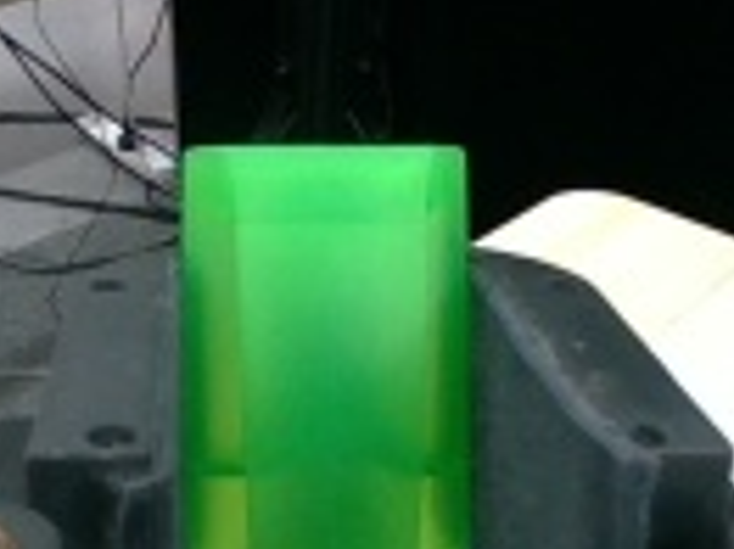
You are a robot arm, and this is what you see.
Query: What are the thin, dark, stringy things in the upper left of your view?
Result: They look like cables or wires.
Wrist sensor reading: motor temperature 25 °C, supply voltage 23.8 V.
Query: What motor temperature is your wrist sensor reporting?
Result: 25 °C
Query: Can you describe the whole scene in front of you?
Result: A bright green, translucent-looking block shape stands upright in the middle, with dark grey parts with holes on either side of it. Behind it is a large black area, with dark cables at the upper left and a pale, cream-coloured surface at the right.
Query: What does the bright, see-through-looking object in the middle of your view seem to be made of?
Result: It seems to be made of translucent plastic.
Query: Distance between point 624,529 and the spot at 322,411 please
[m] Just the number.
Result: 0.03
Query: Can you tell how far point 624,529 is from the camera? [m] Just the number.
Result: 0.08
